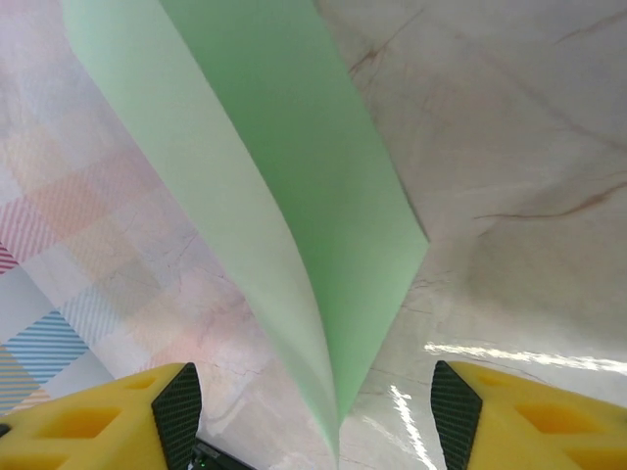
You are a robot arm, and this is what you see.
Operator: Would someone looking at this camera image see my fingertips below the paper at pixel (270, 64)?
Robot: yes
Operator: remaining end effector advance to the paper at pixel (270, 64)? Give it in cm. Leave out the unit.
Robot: 3.0
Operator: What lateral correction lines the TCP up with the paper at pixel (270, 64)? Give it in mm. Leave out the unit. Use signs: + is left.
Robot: 11
